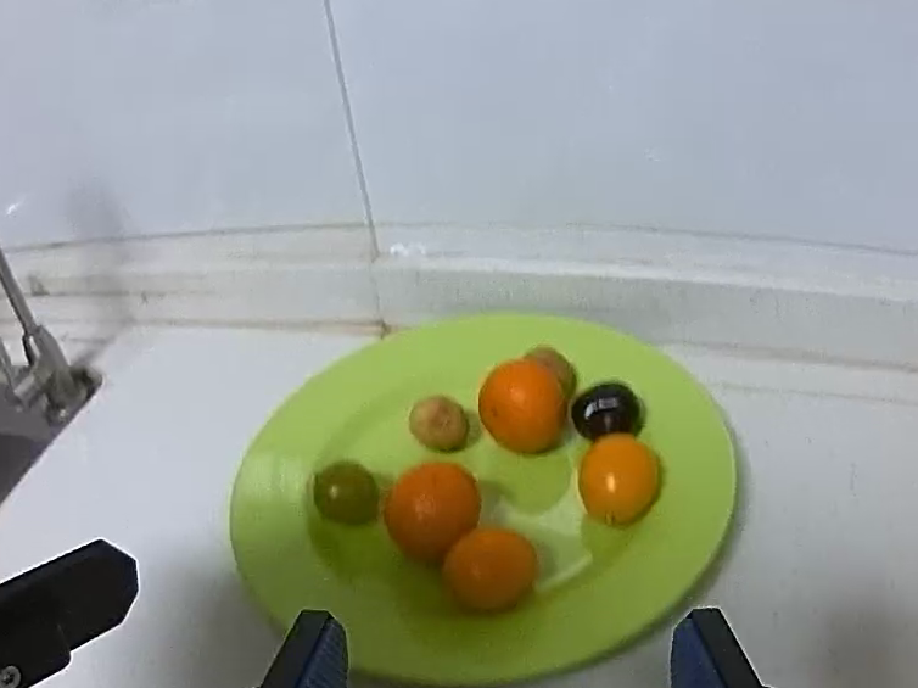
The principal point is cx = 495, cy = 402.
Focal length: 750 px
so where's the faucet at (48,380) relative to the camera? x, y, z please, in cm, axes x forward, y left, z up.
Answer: (42.3, 30.0, 2.8)
